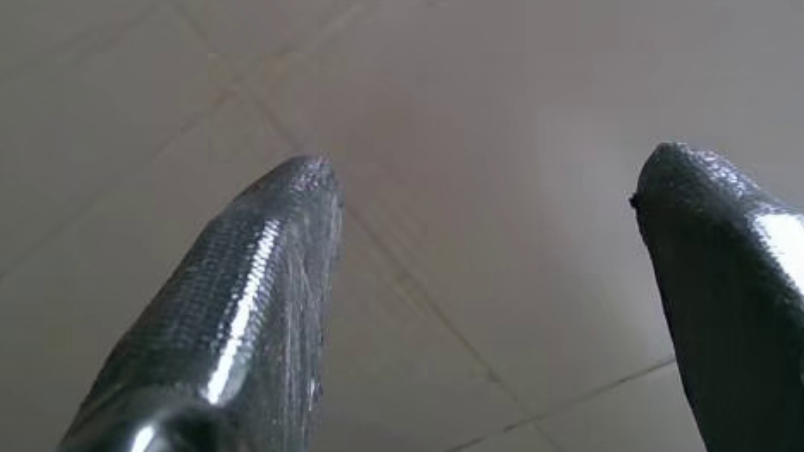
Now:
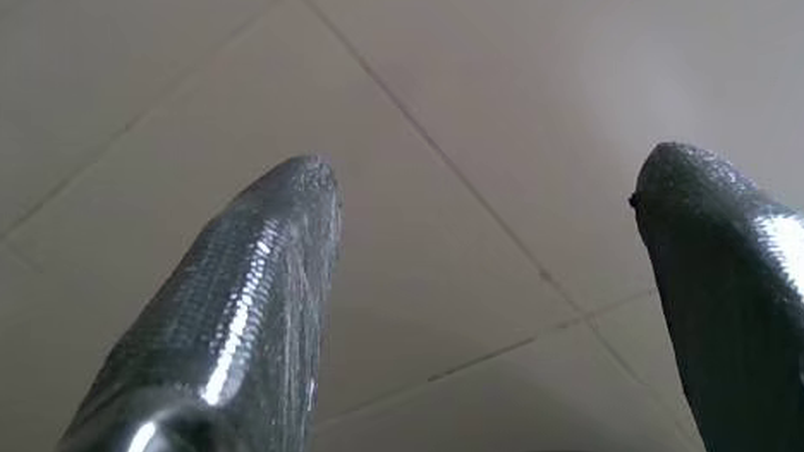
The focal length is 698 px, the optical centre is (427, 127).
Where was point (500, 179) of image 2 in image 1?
[447, 280]
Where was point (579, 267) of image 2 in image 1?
[527, 368]
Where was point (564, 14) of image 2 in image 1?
[507, 122]
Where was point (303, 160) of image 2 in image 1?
on the gripper
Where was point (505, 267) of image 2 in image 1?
[453, 367]
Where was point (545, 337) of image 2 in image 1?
[494, 439]
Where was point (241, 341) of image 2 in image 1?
on the gripper
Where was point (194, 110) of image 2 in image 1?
[140, 206]
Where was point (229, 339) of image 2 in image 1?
on the gripper
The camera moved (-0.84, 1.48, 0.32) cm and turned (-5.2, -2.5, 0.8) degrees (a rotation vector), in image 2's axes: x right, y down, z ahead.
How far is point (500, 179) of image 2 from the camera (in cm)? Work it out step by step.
Same point in image 1: (447, 280)
Lens distortion: small
Corrected for the turn = (447, 280) rotated by (5.2, 2.5, -0.8) degrees = (479, 214)
Parallax in y = 214 - 179 = 35 px
Pixels from centre = 214 - 127 = 87 px
Depth = (focal length × move down - pixels from centre × move ahead) / parallax = (698 × 1.48 - 87 × 0.32) / 35 = (1033.04 - 27.84) / 35 = 1005.2 / 35 = 28.7 cm
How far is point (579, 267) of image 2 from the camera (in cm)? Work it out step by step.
Same point in image 1: (527, 368)
Lens distortion: small
Corrected for the turn = (527, 368) rotated by (5.2, 2.5, -0.8) degrees = (558, 299)
Parallax in y = 299 - 267 = 32 px
Pixels from centre = 299 - 127 = 172 px
Depth = (focal length × move down - pixels from centre × move ahead) / parallax = (698 × 1.48 - 172 × 0.32) / 32 = (1033.04 - 55.04) / 32 = 978 / 32 = 30.6 cm
